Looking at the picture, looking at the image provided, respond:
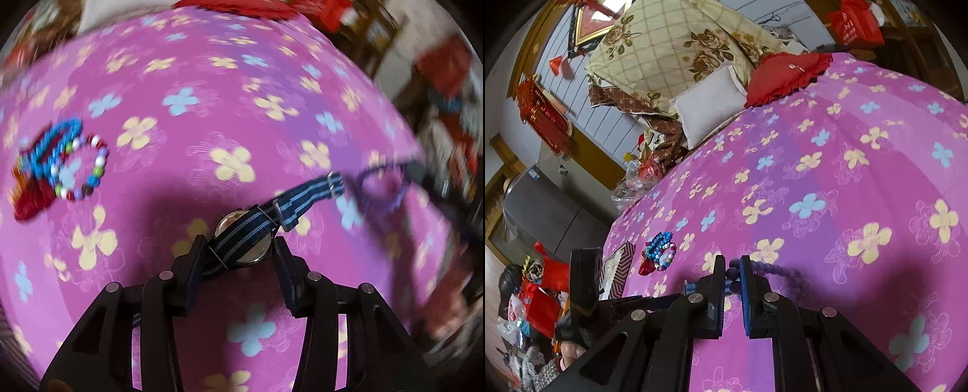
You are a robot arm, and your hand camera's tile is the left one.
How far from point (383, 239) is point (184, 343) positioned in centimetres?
23.7

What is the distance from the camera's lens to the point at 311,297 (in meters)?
0.067

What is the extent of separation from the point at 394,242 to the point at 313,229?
0.143m

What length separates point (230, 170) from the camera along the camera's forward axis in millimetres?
158

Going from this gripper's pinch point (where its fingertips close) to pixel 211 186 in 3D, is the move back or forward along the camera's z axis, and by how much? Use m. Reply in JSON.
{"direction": "forward", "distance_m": 0.019}

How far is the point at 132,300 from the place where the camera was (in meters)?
0.061

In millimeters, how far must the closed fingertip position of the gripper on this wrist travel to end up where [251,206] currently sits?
35

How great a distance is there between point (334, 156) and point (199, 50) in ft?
0.843

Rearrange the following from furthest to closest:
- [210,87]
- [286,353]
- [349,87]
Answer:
1. [349,87]
2. [210,87]
3. [286,353]

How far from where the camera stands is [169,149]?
0.501 ft

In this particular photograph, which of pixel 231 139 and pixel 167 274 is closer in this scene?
pixel 167 274

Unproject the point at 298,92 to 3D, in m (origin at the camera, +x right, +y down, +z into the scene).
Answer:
(0.086, -0.151, 0.227)

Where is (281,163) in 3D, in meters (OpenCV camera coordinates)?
(0.041, -0.032, 0.173)

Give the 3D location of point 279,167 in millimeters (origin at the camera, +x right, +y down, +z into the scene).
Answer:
(37, -28, 170)

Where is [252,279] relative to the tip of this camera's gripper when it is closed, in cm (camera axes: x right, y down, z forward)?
(1.1, 2.8, 0.0)

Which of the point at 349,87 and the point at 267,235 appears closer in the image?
the point at 267,235

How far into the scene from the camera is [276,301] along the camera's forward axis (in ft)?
0.420

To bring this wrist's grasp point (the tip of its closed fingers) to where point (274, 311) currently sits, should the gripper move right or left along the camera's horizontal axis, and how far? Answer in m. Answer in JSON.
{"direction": "right", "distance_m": 0.029}

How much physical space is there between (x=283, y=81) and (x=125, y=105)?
0.214 metres

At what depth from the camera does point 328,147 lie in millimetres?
198

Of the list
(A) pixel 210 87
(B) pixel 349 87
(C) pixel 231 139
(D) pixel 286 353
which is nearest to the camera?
(D) pixel 286 353

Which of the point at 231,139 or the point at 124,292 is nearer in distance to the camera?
the point at 124,292

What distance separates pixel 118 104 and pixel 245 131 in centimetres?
14.9

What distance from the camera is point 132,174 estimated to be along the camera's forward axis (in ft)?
0.452

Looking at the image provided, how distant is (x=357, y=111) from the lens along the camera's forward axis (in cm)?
25.5

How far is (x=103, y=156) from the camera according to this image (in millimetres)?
131

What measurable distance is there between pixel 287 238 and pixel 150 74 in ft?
0.826
